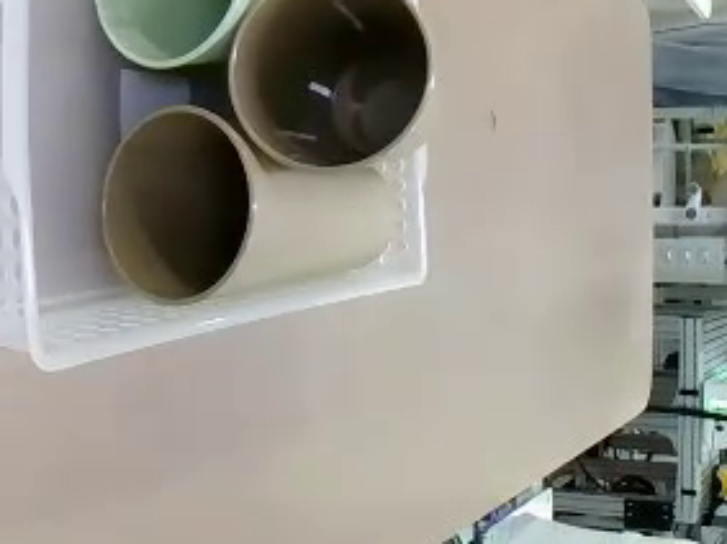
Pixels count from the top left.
The spot at <707, 357> has a depth from the camera of 2512 mm.
From the lens, the spot at <222, 427> is about 504 mm away.
From where the picture was taken, the spot at <561, 301> is about 950 mm away.
A straight line from the spot at <222, 427> to the spot at <96, 265> would be 126 mm long.
Between the spot at <173, 62> and the spot at <386, 452>, the greater distance from the camera belongs to the spot at <386, 452>.
The distance from the camera to the spot at <55, 424> is 404 mm.
From the viewpoint of this photo, the spot at <96, 265> is 429 mm away.
The segment joining the spot at <707, 357> and the spot at <386, 452> has a length of 2095 mm.
